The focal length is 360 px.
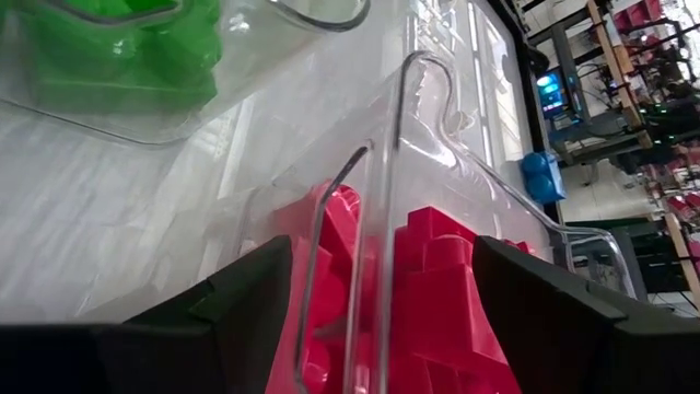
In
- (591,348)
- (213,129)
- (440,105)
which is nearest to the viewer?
(591,348)

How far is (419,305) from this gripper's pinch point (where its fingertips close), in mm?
73

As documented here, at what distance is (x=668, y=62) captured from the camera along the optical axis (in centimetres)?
310.2

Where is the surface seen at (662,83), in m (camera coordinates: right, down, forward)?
(2.738, -1.004, 3.062)

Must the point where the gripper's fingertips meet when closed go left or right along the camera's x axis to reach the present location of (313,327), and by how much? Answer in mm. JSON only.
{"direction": "left", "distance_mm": 27}

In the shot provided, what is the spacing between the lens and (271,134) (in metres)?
0.209

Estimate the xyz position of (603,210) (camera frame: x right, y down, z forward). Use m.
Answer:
(2.855, 0.140, 3.941)

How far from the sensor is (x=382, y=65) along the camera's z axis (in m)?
0.319

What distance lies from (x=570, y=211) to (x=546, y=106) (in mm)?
1164

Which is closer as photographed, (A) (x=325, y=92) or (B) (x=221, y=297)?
(B) (x=221, y=297)

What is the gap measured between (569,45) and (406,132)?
3787 mm

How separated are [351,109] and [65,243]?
7.69 inches

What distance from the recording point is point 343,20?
297 mm

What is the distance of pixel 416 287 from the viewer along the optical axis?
0.572 feet

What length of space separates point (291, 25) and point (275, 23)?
1.5cm

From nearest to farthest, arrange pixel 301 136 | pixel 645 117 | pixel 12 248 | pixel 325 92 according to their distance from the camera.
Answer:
pixel 12 248 → pixel 301 136 → pixel 325 92 → pixel 645 117

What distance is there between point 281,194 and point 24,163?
10.8 centimetres

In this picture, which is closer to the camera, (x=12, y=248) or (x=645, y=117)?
(x=12, y=248)

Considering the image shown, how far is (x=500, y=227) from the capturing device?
0.400m

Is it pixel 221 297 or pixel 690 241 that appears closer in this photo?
pixel 221 297

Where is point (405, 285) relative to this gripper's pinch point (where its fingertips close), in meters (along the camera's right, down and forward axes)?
(0.017, 0.025, 0.070)

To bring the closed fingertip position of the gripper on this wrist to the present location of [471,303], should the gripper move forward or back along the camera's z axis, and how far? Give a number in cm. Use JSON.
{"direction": "forward", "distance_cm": 4.9}

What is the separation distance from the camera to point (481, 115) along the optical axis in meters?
0.453

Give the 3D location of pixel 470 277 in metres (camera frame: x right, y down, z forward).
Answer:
(0.057, 0.037, 0.166)

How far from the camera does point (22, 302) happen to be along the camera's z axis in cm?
11.6

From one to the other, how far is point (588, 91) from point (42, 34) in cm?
403.8

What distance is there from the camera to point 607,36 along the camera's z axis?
2998 millimetres
